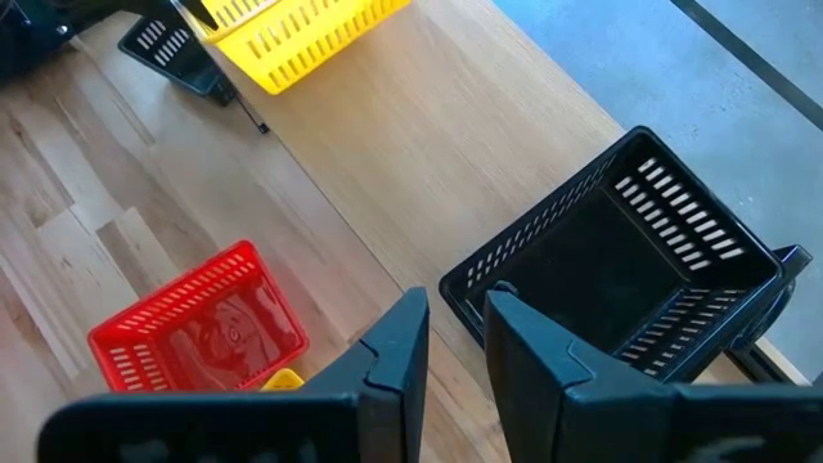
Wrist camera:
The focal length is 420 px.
Q: If each half of the frame held a separate inventory, which half's inventory, left or right, would be missing the red basket at [210, 335]?
A: Right.
Q: To retreat from the black basket at [630, 256], should a gripper at the image's centre head right or left in the picture?
A: Left.
